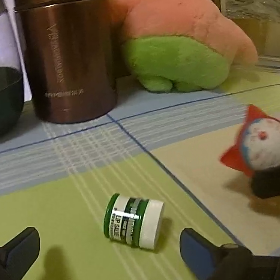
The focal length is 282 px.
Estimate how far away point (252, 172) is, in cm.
17.1
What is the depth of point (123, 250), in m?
0.172
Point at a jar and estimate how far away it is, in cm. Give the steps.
Position in the image: (133, 221)
Edge pixels: (104, 216), (159, 226)
Size in the image = √((159 − 104)² + (226 − 216)²) = 56 px
Real size ≈ 3.4 cm
Depth = focal length × real size ÷ size in the image = 282 × 3.4 ÷ 56 = 17.1 cm
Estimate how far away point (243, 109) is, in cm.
32.4
